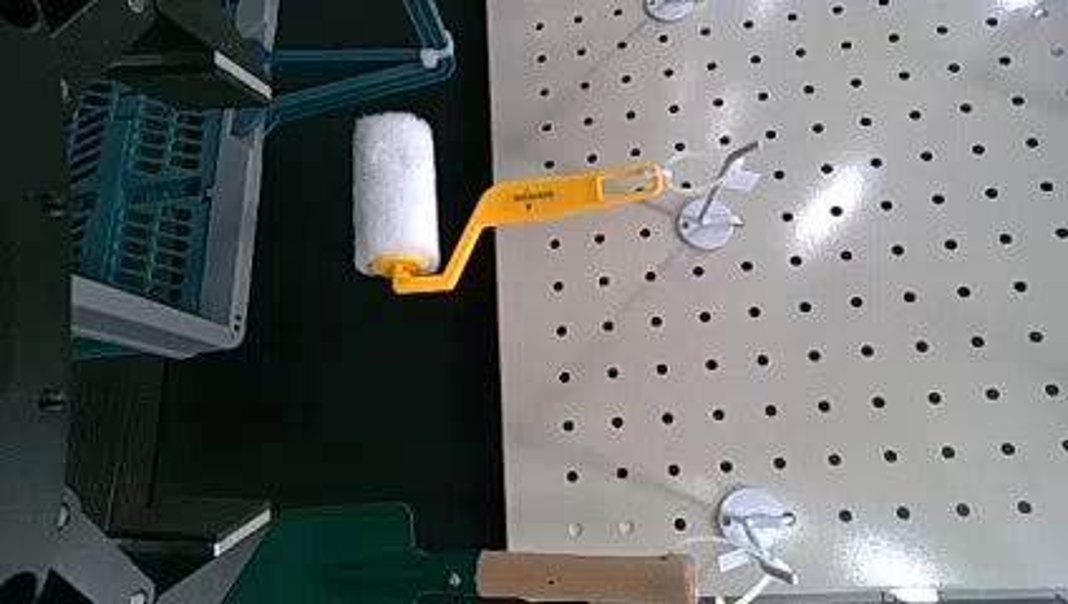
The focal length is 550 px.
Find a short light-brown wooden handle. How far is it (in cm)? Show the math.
Pixel: (550, 577)
Edges: (477, 576), (693, 579)
Span in the image = sqrt((693 - 477)**2 + (579 - 576)**2) = 216 px
Actual span ~ 8.7 cm
Depth = focal length * actual span / span in the image = 550 * 8.7 / 216 = 22.2 cm
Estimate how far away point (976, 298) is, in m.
0.305
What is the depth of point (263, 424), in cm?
37.5
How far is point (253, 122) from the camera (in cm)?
29.0
